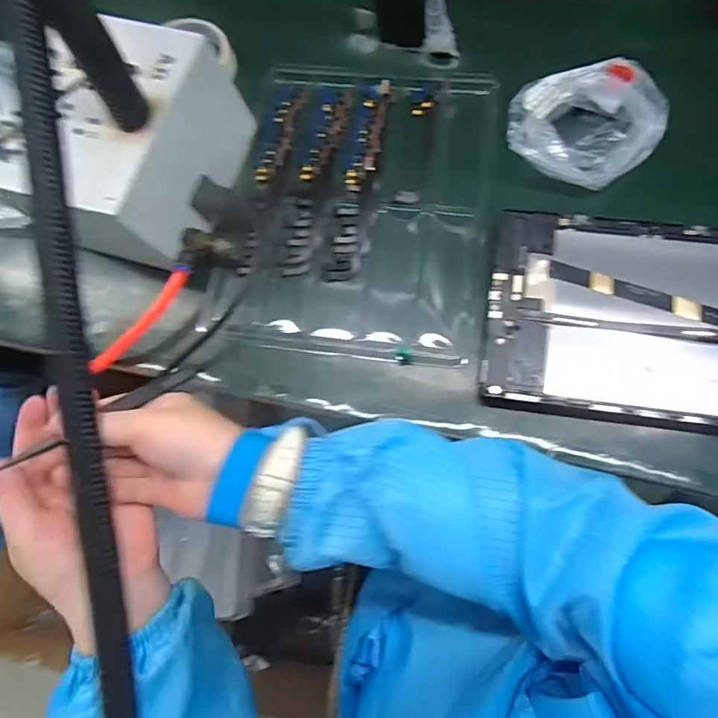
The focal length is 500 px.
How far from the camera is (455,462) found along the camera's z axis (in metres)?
0.293

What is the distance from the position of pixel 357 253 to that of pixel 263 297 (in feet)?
0.286

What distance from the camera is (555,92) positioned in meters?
0.387

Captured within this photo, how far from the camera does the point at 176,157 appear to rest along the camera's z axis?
39.7cm

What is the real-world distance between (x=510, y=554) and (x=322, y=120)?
0.398 m

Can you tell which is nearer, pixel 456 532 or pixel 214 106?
pixel 456 532

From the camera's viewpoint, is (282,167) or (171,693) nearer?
(171,693)

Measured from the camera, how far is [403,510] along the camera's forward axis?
0.288 metres

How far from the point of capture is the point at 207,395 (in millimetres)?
415

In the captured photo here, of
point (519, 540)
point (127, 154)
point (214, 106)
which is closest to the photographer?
point (519, 540)

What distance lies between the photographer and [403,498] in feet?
0.943

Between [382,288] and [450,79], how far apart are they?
21.2 centimetres

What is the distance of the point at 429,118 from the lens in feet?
1.446

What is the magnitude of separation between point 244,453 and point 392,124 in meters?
0.323

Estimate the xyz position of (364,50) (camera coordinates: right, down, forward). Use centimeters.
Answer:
(0.9, -30.0, 47.5)

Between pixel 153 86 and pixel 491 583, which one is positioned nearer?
pixel 491 583

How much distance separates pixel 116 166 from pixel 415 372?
0.261 metres

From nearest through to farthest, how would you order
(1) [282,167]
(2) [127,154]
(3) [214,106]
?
(2) [127,154] → (3) [214,106] → (1) [282,167]

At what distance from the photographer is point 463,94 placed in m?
0.439

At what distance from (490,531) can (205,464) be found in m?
0.168

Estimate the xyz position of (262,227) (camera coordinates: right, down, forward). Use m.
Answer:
(-0.079, -0.116, 0.442)

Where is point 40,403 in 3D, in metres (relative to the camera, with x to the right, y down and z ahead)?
(-0.191, 0.026, 0.334)

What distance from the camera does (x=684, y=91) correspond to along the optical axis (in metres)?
0.592
